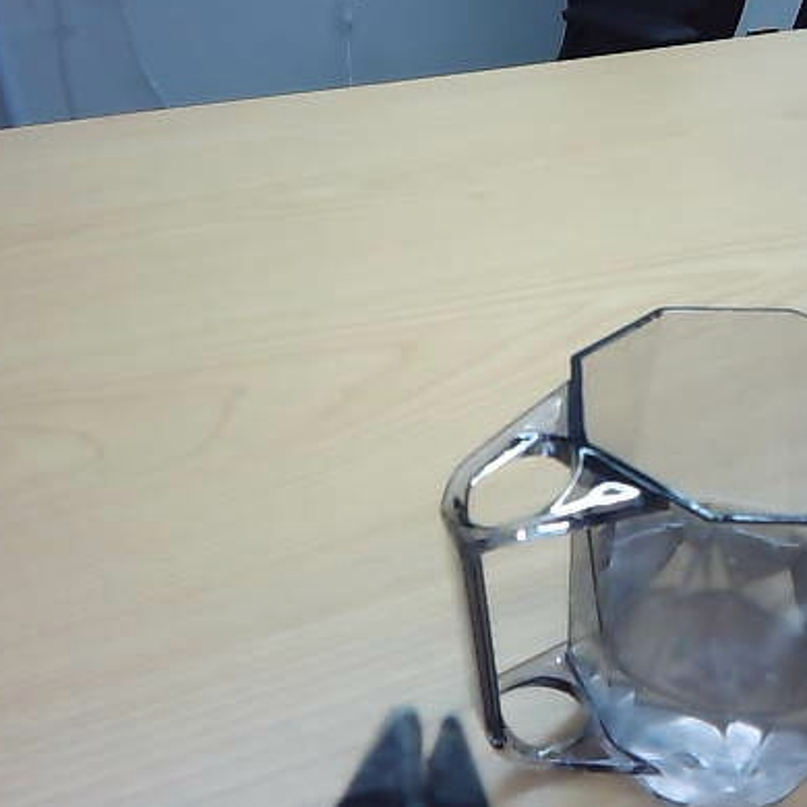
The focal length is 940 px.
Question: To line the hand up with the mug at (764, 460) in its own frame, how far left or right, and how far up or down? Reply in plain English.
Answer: Go 7.0 cm to the right and 5.5 cm down.

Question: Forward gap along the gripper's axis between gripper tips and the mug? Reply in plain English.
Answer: 13.4 cm from the fingertips.

